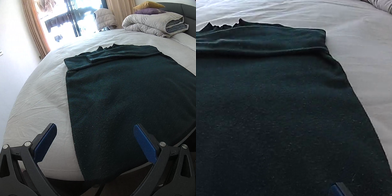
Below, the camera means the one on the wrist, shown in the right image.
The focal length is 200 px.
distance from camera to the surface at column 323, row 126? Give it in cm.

Roughly 21.6 cm.

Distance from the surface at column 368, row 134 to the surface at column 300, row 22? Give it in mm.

Estimated: 457 mm.

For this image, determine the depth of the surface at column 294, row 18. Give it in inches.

23.7 in from the camera.

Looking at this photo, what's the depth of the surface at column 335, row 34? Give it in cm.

Estimated at 49.8 cm.

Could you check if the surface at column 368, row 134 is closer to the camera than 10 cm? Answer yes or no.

no

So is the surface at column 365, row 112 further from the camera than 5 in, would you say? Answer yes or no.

yes

